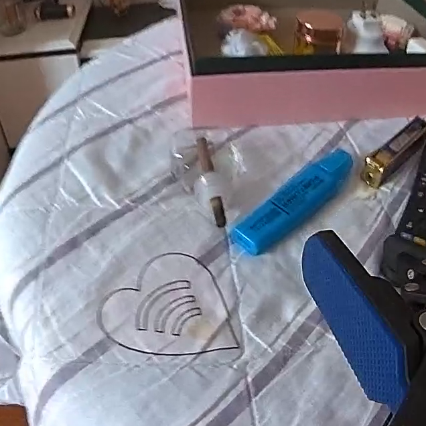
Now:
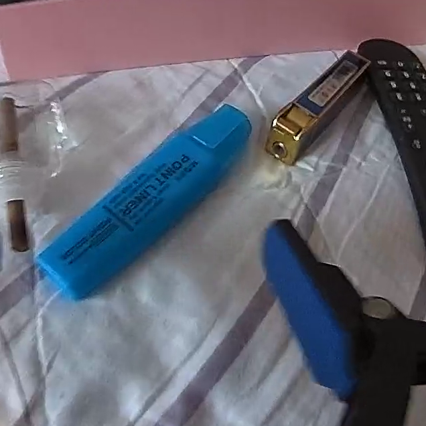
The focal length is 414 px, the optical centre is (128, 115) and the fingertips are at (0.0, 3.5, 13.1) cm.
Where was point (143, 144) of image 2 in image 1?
[286, 171]
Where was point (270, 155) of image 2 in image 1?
[363, 181]
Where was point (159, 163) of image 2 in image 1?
[301, 180]
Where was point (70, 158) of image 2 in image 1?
[243, 177]
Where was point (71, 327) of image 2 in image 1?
[253, 269]
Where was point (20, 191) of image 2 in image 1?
[219, 192]
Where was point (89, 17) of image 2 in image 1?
[250, 88]
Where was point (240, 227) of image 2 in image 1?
[346, 221]
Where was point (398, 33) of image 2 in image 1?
out of view
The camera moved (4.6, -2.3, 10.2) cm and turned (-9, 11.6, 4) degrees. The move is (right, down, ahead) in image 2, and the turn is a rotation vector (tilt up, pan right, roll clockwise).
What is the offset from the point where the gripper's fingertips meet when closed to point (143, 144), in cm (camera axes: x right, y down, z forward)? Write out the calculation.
In image 1: (286, 171)
Lens distortion: too large to triangulate
Estimated depth ≈ 17.5 cm
Right of the camera = (x − centre x) × depth ÷ focal length = (143 − 128) × 17.5 ÷ 414 = 0.6 cm
Down from the camera = (y − centre y) × depth ÷ focal length = (144 − 115) × 17.5 ÷ 414 = 1.2 cm
Offset = (right, down, depth) − fingertips = (0.6, 1.2, 17.5) − (0.0, 3.5, 13.1) = (0.6, -2.3, 4.4) cm
If I closed now, would that point be between the fingertips? no
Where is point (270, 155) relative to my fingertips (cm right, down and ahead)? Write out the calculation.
In image 1: (363, 181)
Lens distortion: too large to triangulate
Estimated depth ≈ 17.0 cm
Right of the camera ≈ 6.1 cm
Down from the camera ≈ 1.7 cm
Offset = (right, down, depth) − fingertips = (6.1, 1.7, 17.0) − (0.0, 3.5, 13.1) = (6.1, -1.8, 3.9) cm
If I closed now, would that point be between the fingertips? no
